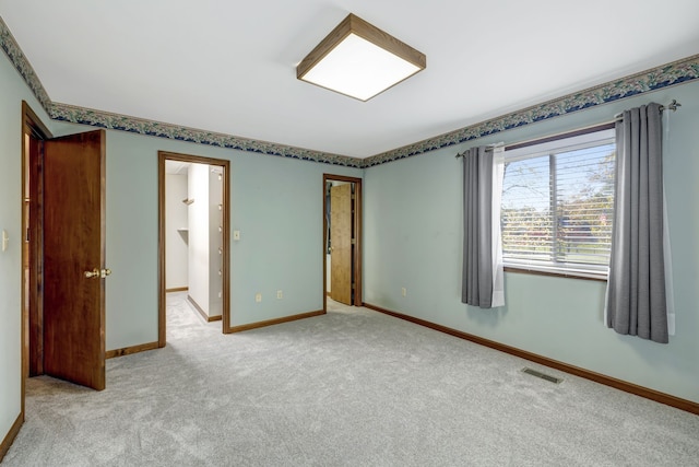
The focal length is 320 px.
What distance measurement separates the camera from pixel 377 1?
159cm

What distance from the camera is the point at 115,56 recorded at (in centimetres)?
208

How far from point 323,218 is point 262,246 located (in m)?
1.01

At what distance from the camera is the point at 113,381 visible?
262cm

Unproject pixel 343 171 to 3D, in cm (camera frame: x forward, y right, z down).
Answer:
(495, -9, -97)

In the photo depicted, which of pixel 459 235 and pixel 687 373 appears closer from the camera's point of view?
pixel 687 373

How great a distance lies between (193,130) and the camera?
360 cm

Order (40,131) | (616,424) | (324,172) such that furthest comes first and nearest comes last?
(324,172) > (40,131) > (616,424)

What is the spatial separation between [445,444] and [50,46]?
3.42 metres

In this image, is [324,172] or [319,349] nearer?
[319,349]

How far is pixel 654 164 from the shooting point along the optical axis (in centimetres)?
226

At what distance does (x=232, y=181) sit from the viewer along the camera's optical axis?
12.7ft

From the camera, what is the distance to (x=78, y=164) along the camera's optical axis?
8.33 ft

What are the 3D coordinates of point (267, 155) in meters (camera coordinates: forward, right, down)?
(4.16, -1.08, -1.02)

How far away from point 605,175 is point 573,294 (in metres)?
1.04

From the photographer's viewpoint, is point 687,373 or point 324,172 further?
point 324,172

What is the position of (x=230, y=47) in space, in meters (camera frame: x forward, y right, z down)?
(1.98, -0.74, -1.16)

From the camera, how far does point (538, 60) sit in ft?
7.13

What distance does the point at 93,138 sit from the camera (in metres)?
2.49

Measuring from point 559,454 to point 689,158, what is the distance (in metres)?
2.15

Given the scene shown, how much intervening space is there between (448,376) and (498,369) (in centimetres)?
52

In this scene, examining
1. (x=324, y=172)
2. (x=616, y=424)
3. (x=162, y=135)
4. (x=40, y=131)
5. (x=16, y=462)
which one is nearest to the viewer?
(x=16, y=462)

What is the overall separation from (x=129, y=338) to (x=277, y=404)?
6.56 ft
